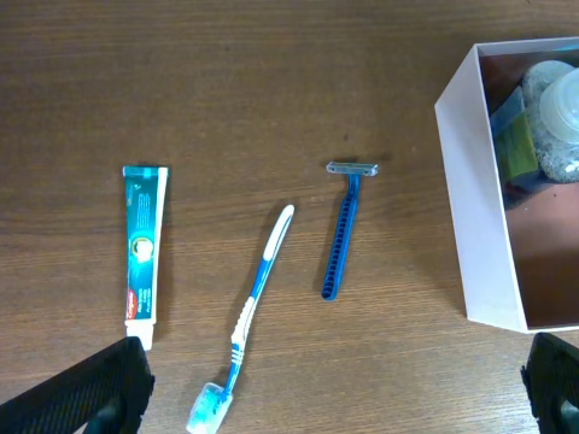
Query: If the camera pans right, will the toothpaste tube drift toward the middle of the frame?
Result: no
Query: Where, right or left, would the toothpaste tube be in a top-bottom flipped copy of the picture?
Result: left
